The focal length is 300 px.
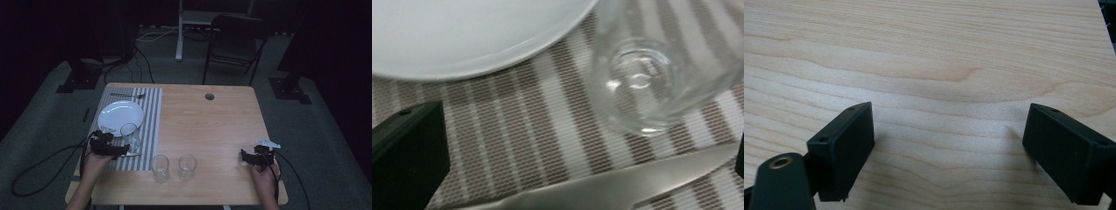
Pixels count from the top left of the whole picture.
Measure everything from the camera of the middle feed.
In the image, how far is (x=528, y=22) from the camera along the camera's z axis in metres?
0.165

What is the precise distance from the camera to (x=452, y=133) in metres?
0.154

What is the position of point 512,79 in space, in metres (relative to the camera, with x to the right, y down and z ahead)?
(-0.025, -0.014, 0.164)

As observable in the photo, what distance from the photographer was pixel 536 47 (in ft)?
0.487

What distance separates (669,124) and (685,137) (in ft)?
0.034

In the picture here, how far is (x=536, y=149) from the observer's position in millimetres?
152

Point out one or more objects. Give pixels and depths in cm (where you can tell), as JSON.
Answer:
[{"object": "table knife", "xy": [583, 197], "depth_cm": 14.1}, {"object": "white plate", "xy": [439, 2], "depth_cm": 17.7}, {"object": "empty glass", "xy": [658, 69]}]

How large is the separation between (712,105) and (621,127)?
0.053 metres

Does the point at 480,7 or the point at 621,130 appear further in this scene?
the point at 480,7

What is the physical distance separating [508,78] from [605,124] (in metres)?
0.059

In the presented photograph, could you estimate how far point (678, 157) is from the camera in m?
0.146

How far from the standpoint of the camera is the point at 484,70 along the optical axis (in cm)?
14.5

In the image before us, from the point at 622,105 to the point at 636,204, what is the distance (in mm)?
52

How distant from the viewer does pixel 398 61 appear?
14.8cm

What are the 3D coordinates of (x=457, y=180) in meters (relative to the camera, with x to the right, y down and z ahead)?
(-0.049, 0.037, 0.146)

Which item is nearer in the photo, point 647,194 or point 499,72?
point 647,194

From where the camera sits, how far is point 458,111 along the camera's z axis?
0.519 ft

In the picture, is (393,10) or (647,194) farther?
(393,10)
